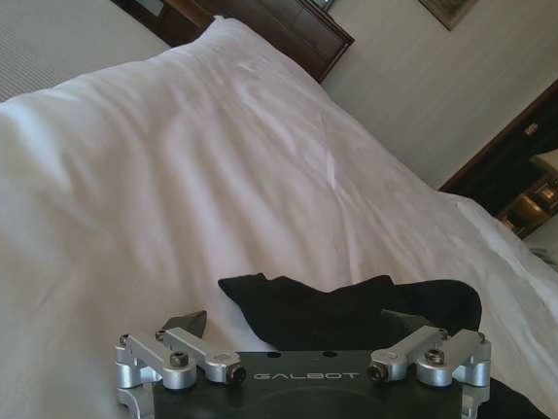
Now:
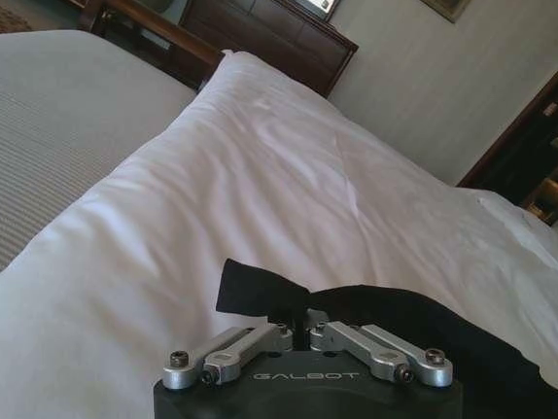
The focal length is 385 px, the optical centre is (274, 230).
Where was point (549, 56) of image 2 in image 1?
[537, 77]
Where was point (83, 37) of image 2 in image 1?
out of view
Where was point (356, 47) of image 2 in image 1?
[352, 40]
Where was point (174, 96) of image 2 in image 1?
[155, 53]
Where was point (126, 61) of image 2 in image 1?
[106, 8]
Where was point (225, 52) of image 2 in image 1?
[215, 18]
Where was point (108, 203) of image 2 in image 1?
[28, 107]
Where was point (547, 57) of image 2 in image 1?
[535, 77]
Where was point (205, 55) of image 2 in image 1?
[194, 18]
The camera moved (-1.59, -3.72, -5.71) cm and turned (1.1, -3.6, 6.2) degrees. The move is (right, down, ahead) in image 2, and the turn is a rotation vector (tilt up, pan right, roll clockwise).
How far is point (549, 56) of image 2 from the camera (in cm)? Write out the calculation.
Match in image 1: (537, 77)
Lens distortion: small
Without the rotation = (537, 77) rotated by (-1.1, 3.6, -6.2) degrees = (553, 49)
Shift in y = 49 - 56 = -7 px, too small to triangulate
Estimated depth ≈ 306.6 cm
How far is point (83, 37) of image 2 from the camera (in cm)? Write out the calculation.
Match in image 1: out of view, so can't triangulate
Estimated depth ≈ 114.6 cm
